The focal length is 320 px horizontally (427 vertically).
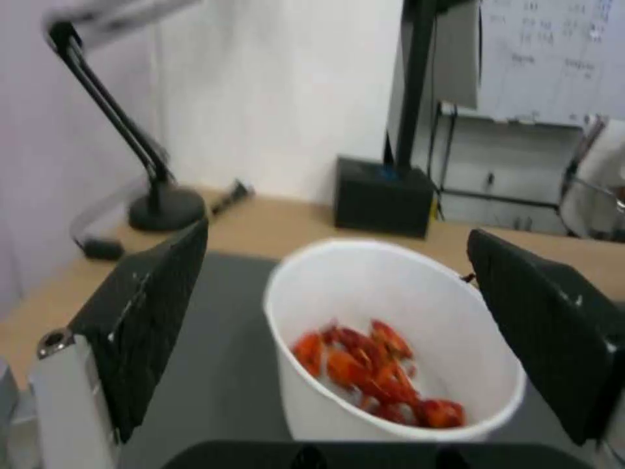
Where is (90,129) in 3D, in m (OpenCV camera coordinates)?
(-0.511, -0.188, 0.727)

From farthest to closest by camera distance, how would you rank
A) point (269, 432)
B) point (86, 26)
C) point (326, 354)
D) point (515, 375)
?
point (86, 26) → point (326, 354) → point (269, 432) → point (515, 375)

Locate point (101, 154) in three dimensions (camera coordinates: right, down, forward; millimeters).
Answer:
(-497, -150, 742)

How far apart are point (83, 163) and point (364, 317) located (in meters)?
0.735

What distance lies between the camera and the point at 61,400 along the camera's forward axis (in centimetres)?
6.1

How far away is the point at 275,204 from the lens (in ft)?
2.525

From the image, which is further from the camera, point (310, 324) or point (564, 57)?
point (564, 57)

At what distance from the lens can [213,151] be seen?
76.6cm

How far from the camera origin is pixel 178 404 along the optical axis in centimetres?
31.9

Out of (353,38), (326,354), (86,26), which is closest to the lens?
(326,354)

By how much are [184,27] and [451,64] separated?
1450mm

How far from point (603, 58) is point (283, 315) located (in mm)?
3643

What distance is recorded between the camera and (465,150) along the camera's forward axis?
9.763 feet

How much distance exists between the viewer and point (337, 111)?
731mm

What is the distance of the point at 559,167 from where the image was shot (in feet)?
9.872

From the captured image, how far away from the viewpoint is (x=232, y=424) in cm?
31.0

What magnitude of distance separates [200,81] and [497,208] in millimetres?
3165

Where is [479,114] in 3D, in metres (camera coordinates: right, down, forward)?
(1.462, -0.812, 2.748)

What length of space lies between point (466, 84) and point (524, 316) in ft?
6.058

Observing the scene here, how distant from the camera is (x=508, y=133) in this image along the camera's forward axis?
9.579 ft

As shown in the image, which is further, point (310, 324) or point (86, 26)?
point (86, 26)

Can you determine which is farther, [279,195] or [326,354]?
[279,195]

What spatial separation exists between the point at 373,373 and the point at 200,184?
0.614 m
